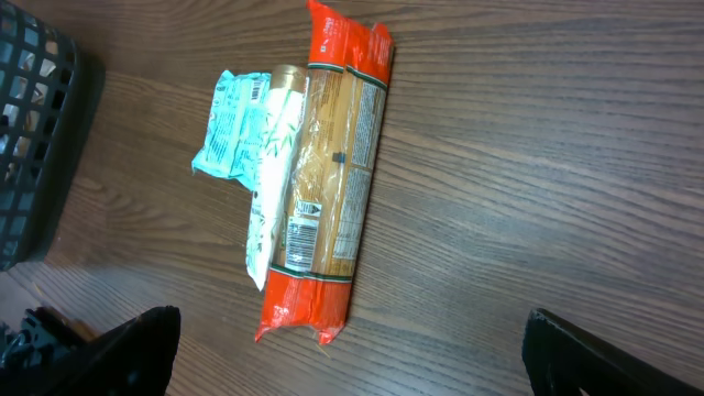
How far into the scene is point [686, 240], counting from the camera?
0.245 meters
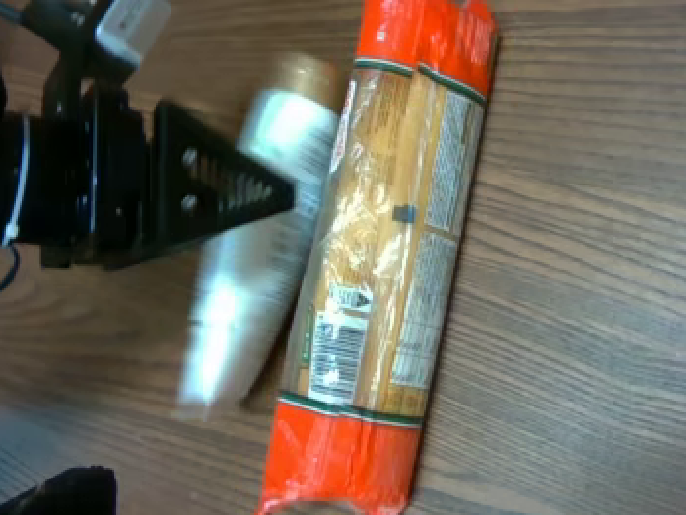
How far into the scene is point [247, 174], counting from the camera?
0.327 meters
